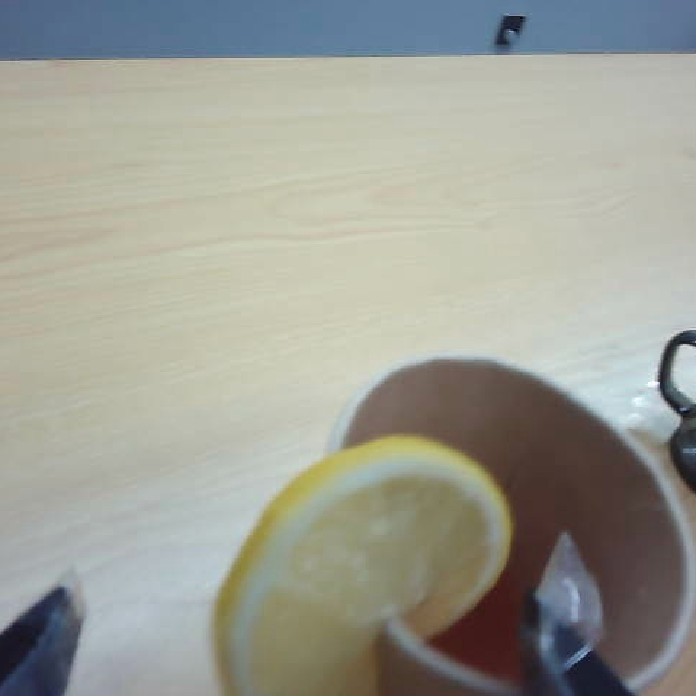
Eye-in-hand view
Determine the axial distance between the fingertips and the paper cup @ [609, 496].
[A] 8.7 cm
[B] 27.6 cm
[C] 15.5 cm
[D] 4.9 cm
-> [D]
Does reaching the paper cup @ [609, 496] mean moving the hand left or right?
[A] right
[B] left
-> [A]
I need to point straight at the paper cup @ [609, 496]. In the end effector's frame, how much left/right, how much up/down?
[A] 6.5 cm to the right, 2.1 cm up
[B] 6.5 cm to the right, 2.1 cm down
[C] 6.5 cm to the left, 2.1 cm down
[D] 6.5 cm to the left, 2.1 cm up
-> [B]
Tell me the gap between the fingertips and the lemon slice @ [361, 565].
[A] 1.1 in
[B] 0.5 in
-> [B]
